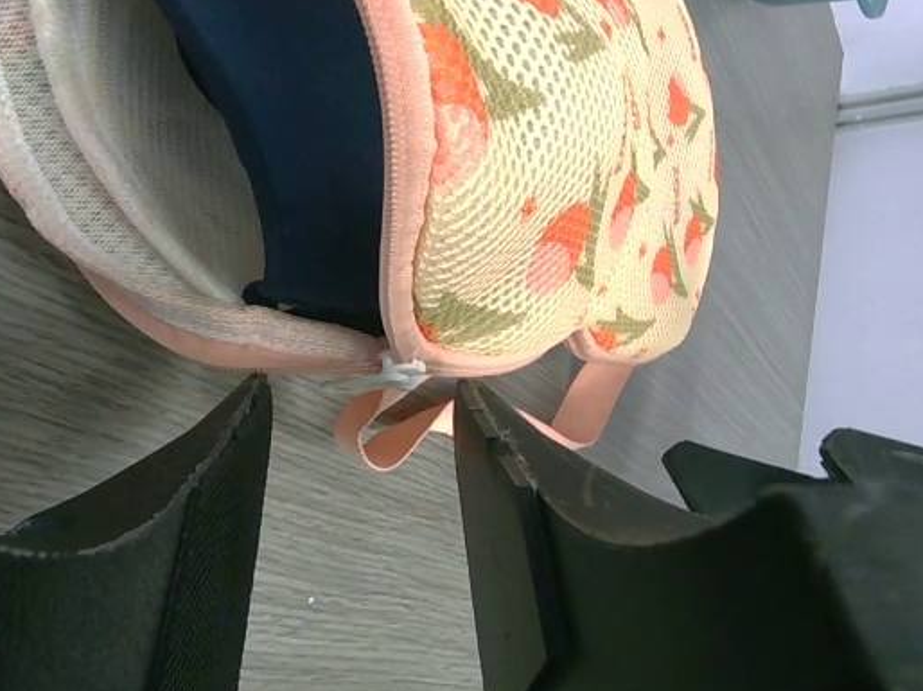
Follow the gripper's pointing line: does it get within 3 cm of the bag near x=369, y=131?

No

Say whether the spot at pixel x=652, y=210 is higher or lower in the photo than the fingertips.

Higher

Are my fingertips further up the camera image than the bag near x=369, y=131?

No

